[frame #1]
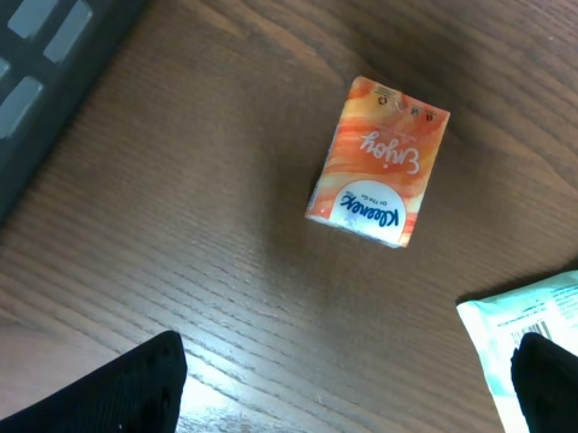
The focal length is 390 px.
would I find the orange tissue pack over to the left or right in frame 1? right
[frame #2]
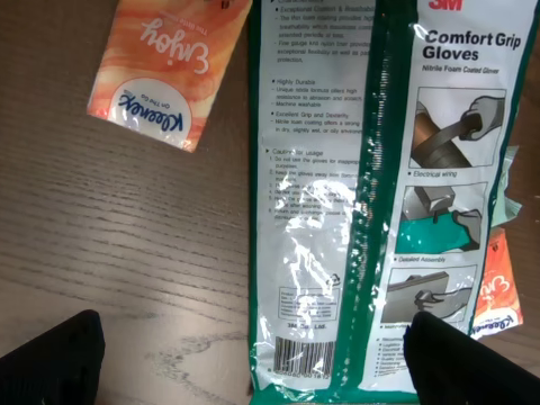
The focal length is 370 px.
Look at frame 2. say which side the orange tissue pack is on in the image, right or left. left
